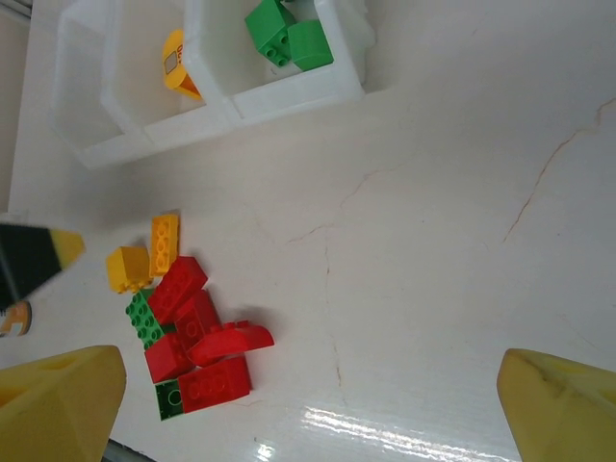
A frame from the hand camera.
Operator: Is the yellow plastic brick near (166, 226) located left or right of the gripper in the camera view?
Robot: Left
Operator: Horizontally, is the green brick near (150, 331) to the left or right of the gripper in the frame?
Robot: Left
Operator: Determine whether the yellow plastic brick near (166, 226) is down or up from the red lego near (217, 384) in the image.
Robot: Up
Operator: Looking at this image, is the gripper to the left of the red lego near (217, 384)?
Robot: No
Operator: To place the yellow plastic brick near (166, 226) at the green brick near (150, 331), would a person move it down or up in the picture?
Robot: Down
